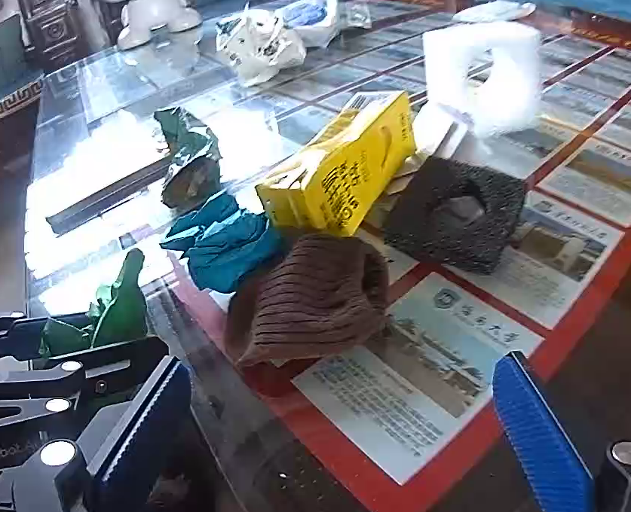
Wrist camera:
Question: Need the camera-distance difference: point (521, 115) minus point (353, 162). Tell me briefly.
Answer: Roughly 7.3 cm farther from the camera.

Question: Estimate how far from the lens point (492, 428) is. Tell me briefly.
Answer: Approximately 17.0 cm.

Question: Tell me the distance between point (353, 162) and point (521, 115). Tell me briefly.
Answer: About 16.9 cm apart.

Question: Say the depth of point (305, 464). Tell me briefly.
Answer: 17.4 cm.

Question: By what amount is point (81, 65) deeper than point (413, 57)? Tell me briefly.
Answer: 43.1 cm, approximately.

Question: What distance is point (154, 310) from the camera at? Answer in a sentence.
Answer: It's 26.0 cm away.

